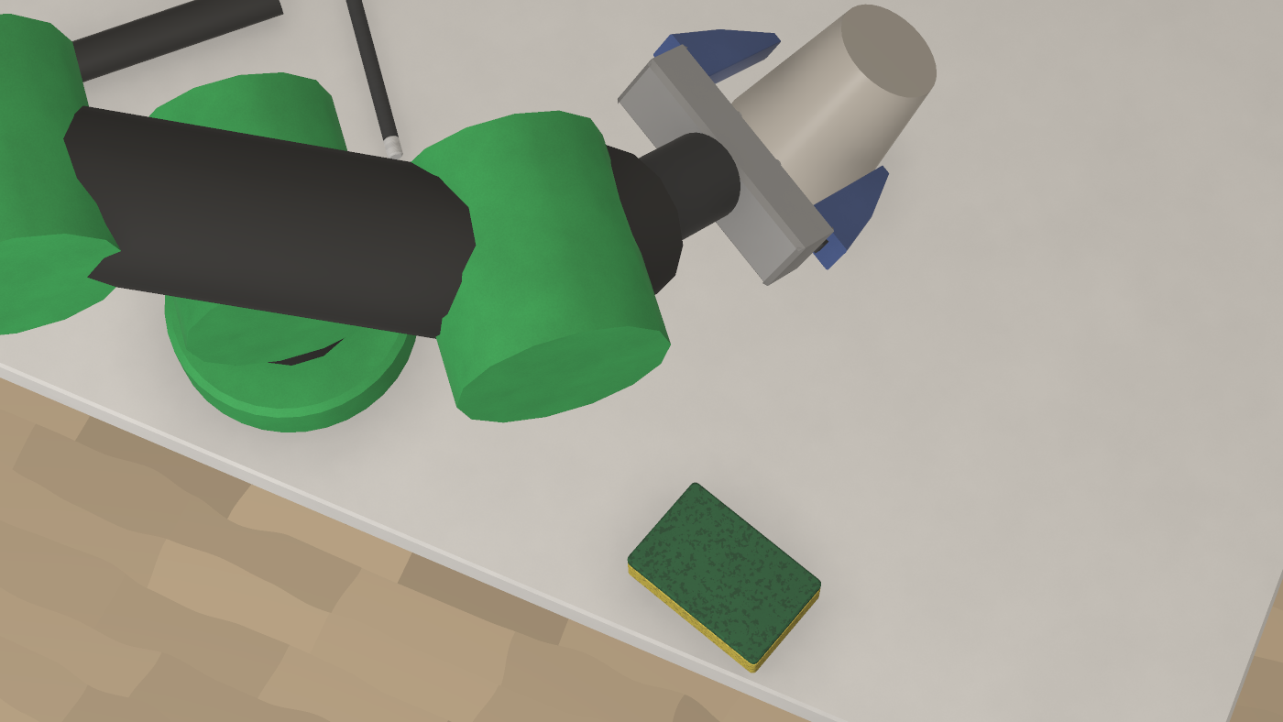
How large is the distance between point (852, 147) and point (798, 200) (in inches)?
3.17

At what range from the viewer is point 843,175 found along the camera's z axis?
60.95 inches

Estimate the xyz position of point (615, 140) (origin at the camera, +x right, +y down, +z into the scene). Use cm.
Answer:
(-1.5, -13.1, 163.1)

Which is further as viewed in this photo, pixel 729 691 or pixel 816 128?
pixel 729 691

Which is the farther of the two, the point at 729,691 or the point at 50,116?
the point at 729,691

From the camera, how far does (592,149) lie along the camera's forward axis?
4.442 feet

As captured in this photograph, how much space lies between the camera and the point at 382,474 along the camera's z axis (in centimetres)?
156.4

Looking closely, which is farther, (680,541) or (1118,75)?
(1118,75)

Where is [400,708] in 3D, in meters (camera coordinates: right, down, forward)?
(-0.212, 0.306, 2.422)

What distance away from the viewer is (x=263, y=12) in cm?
164.3

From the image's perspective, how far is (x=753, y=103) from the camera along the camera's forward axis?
1.56 m

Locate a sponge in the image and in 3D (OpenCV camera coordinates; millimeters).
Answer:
[724, 577], at (46, 119, 1512)

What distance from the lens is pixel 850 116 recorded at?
1516 mm

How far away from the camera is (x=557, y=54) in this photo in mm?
1651

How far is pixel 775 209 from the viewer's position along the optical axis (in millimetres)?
1453

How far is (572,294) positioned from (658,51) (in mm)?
252

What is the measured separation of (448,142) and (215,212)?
11.9 cm

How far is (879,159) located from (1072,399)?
0.580ft
